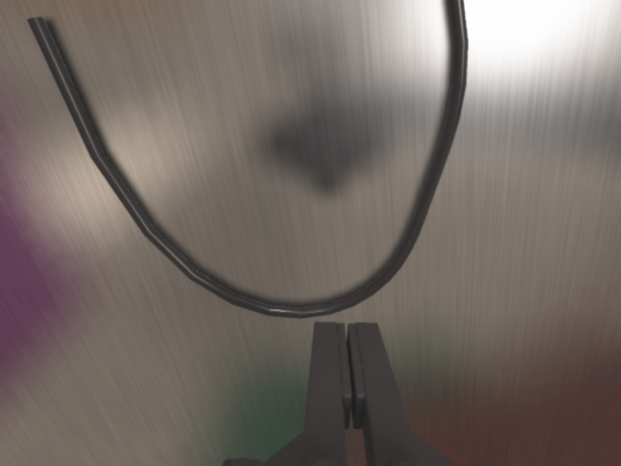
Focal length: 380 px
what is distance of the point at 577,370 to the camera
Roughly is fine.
213 millimeters
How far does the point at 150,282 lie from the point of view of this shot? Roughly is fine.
190 millimeters
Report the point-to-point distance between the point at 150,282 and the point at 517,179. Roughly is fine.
180 millimeters
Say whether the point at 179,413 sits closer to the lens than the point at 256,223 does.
no
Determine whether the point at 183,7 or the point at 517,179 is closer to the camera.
the point at 183,7
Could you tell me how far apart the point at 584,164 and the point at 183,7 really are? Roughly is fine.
175 millimeters
